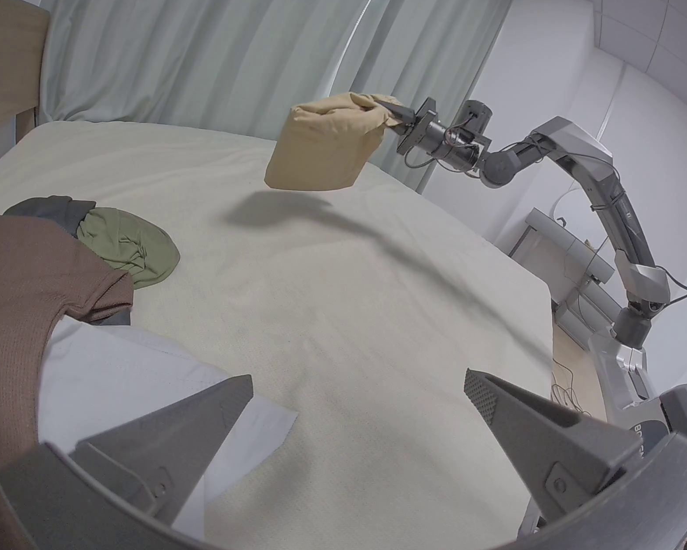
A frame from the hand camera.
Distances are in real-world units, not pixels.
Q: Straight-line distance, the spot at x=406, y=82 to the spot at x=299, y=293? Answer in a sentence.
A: I'd say 1725 millimeters.
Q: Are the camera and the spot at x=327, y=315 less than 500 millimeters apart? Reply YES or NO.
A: YES
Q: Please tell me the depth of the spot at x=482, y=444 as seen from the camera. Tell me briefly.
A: Approximately 193 millimeters.
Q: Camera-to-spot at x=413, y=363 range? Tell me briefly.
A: Estimated at 266 millimeters.
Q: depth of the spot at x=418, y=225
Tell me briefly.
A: Depth: 724 millimeters.
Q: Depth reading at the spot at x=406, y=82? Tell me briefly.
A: Maybe 1234 millimeters.
